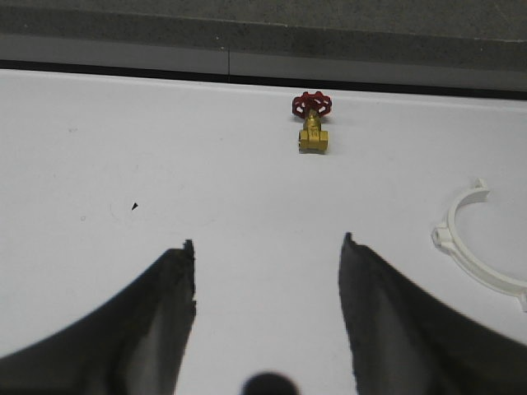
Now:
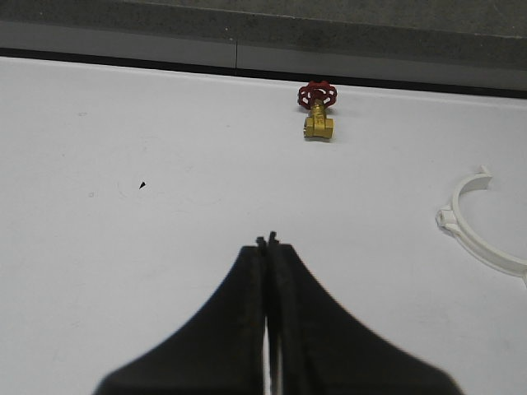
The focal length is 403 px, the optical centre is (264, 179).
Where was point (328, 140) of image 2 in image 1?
[324, 152]
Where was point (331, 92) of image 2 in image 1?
[326, 102]
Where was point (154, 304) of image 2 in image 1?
hidden
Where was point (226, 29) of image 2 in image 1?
[217, 37]
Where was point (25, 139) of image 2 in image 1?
[15, 160]
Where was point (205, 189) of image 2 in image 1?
[198, 210]
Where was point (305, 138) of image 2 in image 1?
[300, 151]
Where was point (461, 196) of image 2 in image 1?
[458, 211]
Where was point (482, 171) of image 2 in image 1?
[480, 185]
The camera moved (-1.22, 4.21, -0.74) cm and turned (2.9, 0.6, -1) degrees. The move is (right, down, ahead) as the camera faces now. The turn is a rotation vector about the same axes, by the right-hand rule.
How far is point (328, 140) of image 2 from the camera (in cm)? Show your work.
In image 1: (324, 152)
Lens distortion: small
Corrected for the turn = (324, 152) rotated by (-2.9, -0.6, 1) degrees = (320, 173)
Shift in y = 173 - 140 = 33 px
Pixels from centre = 173 - 179 = -6 px
Depth = (focal length × move down - pixels from centre × move ahead) / shift = (403 × 4.21 - (-6) × (-0.74)) / 33 = (1696.63 - 4.44) / 33 = 1692.19 / 33 = 51.3 cm
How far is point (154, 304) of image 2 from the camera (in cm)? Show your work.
In image 1: hidden, so can't triangulate
Depth by eye ≈ 34.4 cm
